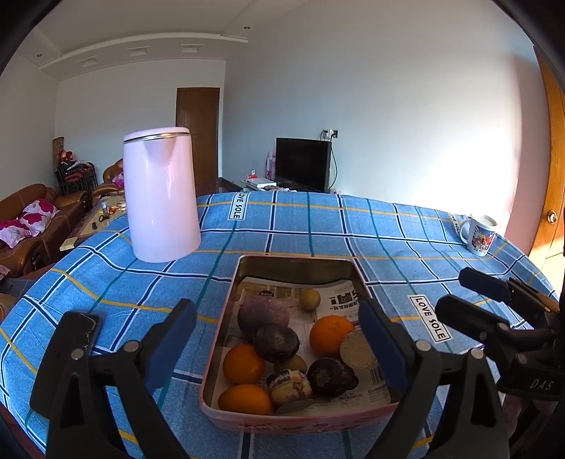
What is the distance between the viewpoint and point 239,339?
0.203 metres

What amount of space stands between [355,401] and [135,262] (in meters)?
0.375

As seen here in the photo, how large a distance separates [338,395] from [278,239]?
1.021 ft

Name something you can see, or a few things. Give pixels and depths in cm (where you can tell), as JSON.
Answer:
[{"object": "pink tin tray", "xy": [219, 353]}, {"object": "small yellow fruit", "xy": [310, 299], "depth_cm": 24.3}, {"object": "pink kettle", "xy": [161, 196], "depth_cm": 29.3}, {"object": "printed mug", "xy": [480, 235]}, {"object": "black phone", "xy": [85, 332]}]

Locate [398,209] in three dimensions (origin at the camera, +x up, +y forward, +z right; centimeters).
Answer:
(8.2, 49.1, 31.7)

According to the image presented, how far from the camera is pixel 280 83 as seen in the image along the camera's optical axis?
207.1 centimetres

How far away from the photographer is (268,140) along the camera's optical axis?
257.5 cm

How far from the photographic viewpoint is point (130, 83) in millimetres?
2409

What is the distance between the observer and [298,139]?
5.922ft

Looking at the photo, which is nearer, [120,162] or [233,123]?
[120,162]

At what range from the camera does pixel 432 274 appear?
1.058 feet

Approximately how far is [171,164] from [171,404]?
306 mm

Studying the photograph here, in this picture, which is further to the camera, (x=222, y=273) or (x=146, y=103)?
(x=146, y=103)

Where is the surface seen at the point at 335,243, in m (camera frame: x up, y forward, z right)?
(-0.003, 0.415, 0.116)

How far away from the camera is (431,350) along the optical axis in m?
0.060

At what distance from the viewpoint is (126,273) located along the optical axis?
285 millimetres

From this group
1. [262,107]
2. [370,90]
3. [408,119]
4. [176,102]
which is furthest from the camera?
[176,102]

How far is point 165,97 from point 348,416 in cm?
450.4
